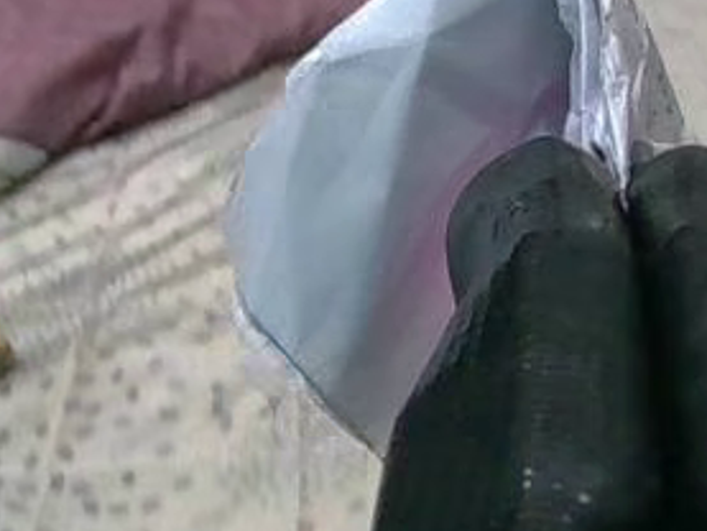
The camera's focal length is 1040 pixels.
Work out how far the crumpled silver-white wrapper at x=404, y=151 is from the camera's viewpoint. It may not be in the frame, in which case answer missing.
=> Somewhere near 11.1 centimetres.
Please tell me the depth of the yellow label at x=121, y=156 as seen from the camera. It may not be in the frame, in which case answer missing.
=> missing
